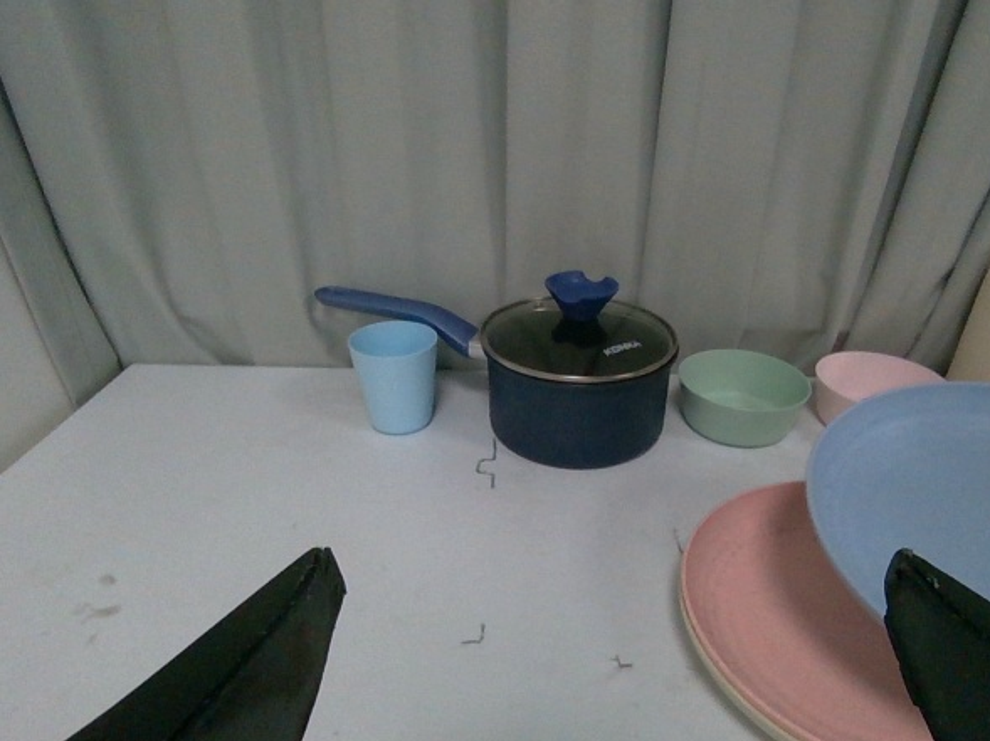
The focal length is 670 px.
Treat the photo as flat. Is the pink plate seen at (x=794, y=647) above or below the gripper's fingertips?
below

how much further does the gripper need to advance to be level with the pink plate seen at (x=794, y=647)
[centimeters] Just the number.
19.2

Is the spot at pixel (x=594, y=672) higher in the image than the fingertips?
no

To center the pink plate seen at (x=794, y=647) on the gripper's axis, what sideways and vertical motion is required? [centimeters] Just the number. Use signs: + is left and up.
-14.2, -24.5

